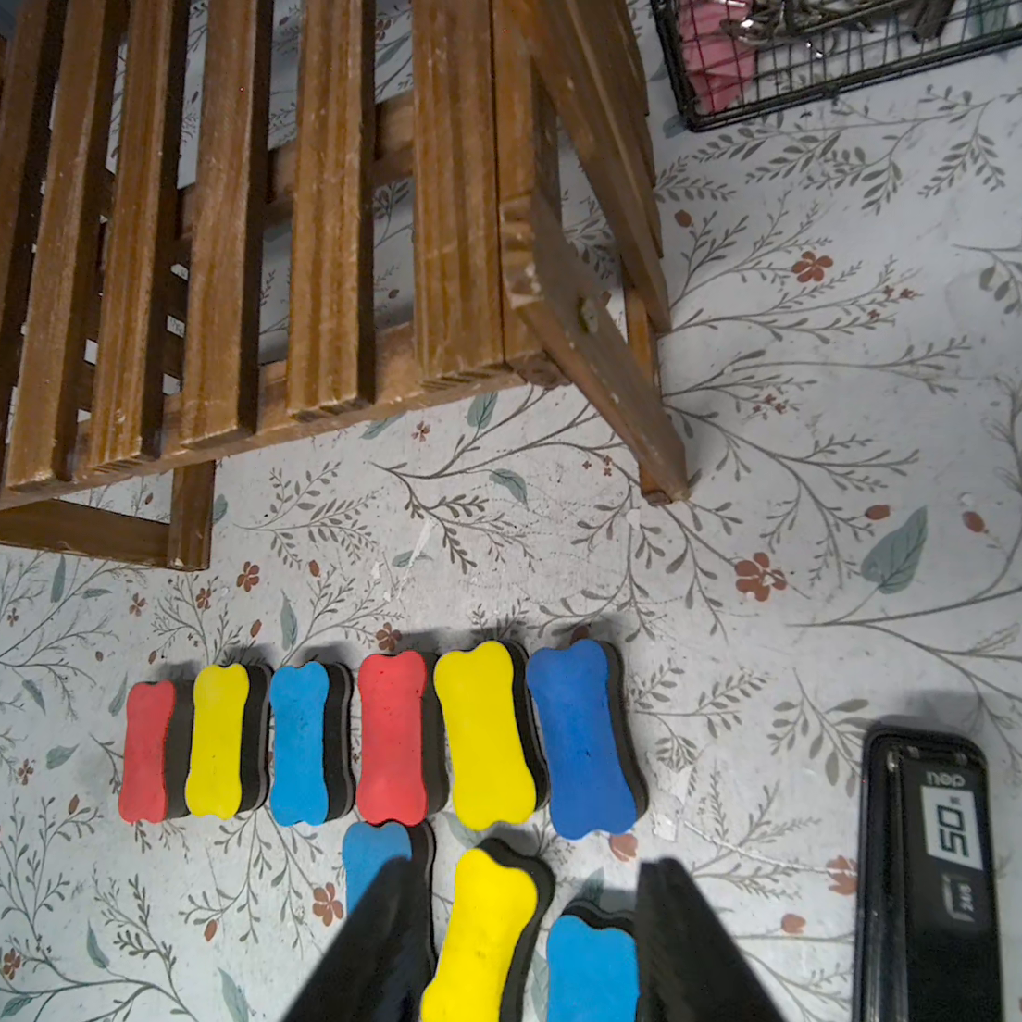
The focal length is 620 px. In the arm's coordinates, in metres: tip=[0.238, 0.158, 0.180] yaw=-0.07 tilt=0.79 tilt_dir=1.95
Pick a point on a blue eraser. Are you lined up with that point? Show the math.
Blue eraser: at (597, 794)
Spot straight below the gripper: (712, 771)
Error right in the picture ≈ -0.041 m
Error up in the picture ≈ -0.009 m
Picture right, in the arm's axes = (cos(yaw), sin(yaw)) = (cos(-0.07), sin(-0.07)) = (0.998, -0.070)
Picture up, in the arm's axes = (-sin(yaw), cos(yaw)) = (0.070, 0.998)
Move = error right * picture right + error up * picture up = -0.041 * (0.998, -0.070) + (-0.009) * (0.070, 0.998) = (-0.042, -0.006) m
Goal = tip + move = (0.238, 0.158) + (-0.042, -0.006) = (0.196, 0.152) m
Length of the move = sqrt((-0.042)^2 + (-0.006)^2) = 0.042 m
Lined up (within 0.02 m)? 0.042 >= 0.02, so no
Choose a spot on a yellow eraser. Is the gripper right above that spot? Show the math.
Yellow eraser: at (499, 771)
Spot straight below the gripper: (712, 771)
Error right in the picture ≈ -0.085 m
Error up in the picture ≈ -0.003 m
Picture right, in the arm's axes = (cos(yaw), sin(yaw)) = (cos(-0.07), sin(-0.07)) = (0.998, -0.070)
Picture up, in the arm's axes = (-sin(yaw), cos(yaw)) = (0.070, 0.998)
Move = error right * picture right + error up * picture up = -0.085 * (0.998, -0.070) + (-0.003) * (0.070, 0.998) = (-0.085, 0.003) m
Goal = tip + move = (0.238, 0.158) + (-0.085, 0.003) = (0.153, 0.161) m
Length of the move = sqrt((-0.085)^2 + 0.003^2) = 0.085 m
Lined up (within 0.02 m)? 0.085 >= 0.02, so no
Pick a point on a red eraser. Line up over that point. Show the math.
Red eraser: at (159, 702)
Spot straight below the gripper: (712, 771)
Error right in the picture ≈ -0.297 m
Error up in the picture ≈ 0.020 m
Picture right, in the arm's axes = (cos(yaw), sin(yaw)) = (cos(-0.07), sin(-0.07)) = (0.998, -0.070)
Picture up, in the arm's axes = (-sin(yaw), cos(yaw)) = (0.070, 0.998)
Move = error right * picture right + error up * picture up = -0.297 * (0.998, -0.070) + 0.020 * (0.070, 0.998) = (-0.295, 0.041) m
Goal = tip + move = (0.238, 0.158) + (-0.295, 0.041) = (-0.057, 0.199) m
Length of the move = sqrt((-0.295)^2 + 0.041^2) = 0.298 m
Already lined up (within 0.02 m)? 0.298 >= 0.02, so no
